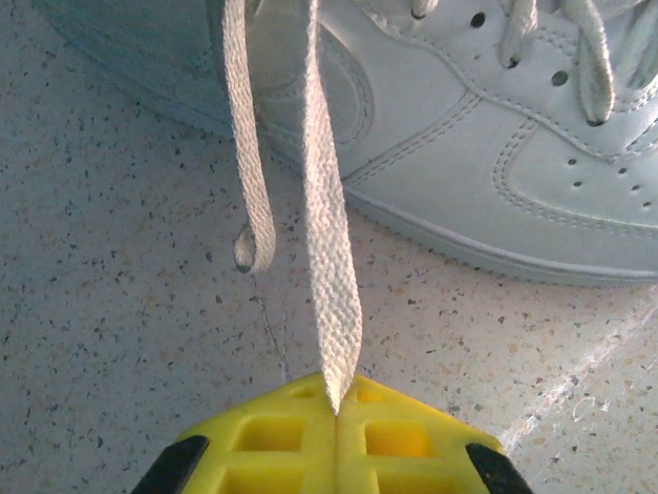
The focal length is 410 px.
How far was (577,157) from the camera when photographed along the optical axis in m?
0.11

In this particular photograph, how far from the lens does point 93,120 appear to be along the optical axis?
18.8cm

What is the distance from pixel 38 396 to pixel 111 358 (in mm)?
38

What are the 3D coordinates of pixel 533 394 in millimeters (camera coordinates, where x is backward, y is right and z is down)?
(-157, 79, 57)

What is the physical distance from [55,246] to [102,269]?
2.6cm

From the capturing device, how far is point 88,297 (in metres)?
0.18

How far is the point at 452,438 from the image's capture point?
6.4cm

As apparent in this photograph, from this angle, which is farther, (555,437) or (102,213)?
(102,213)

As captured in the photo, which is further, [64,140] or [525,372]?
[64,140]

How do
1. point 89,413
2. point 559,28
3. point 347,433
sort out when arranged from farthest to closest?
1. point 89,413
2. point 559,28
3. point 347,433

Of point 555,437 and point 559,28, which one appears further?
point 555,437

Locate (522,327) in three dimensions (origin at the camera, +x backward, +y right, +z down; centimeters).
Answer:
(-16.0, 7.6, 3.2)

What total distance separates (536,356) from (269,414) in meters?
0.13

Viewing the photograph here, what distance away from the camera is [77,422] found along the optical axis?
17.5cm

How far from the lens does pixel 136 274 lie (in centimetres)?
17.9

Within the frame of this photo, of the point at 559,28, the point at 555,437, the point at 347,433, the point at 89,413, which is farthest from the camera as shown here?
the point at 89,413

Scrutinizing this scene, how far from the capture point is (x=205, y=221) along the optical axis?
17.7 centimetres

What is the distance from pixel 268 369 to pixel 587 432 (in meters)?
0.13

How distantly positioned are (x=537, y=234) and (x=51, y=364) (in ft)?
0.67

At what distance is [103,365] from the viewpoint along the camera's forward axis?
0.18 meters

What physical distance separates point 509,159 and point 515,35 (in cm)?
3.2

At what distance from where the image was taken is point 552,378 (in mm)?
157

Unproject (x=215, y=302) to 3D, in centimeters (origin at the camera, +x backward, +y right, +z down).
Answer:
(-17.4, -4.8, 2.3)
